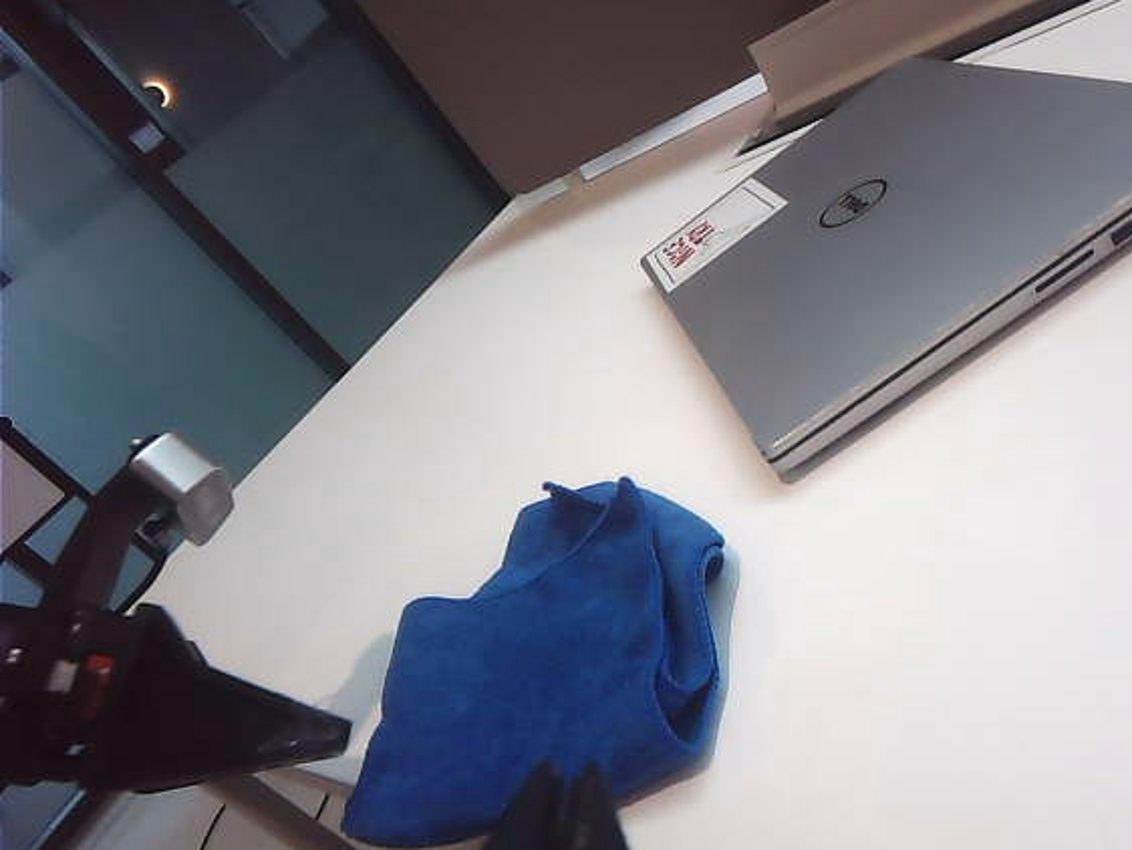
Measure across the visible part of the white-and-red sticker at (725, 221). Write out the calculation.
Actual span ≈ 9.1 cm
Endpoints: (655, 274), (770, 189)
Apparent span = √((770 − 655)² + (274 − 189)²) = 143 px
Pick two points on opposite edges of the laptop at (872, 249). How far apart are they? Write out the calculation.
Actual span ≈ 22.2 cm
Endpoints: (707, 364), (1115, 83)
Apparent span = √((1115 − 707)² + (364 − 83)²) = 495 px
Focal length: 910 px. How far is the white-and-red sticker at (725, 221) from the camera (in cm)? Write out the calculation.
Distance = focal length × actual span ÷ apparent span = 910 × 9.1 ÷ 143 = 57.9 cm
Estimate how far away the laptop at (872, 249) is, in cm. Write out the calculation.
Distance = focal length × actual span ÷ apparent span = 910 × 22.2 ÷ 495 = 40.8 cm
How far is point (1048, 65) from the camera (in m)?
0.53
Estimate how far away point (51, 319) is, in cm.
264.6
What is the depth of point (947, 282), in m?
0.38
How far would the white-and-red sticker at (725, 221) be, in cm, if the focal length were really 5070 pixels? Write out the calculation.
Distance = focal length × actual span ÷ apparent span = 5070 × 9.1 ÷ 143 = 322.6 cm
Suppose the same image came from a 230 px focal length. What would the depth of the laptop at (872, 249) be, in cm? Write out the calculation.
Distance = focal length × actual span ÷ apparent span = 230 × 22.2 ÷ 495 = 10.3 cm
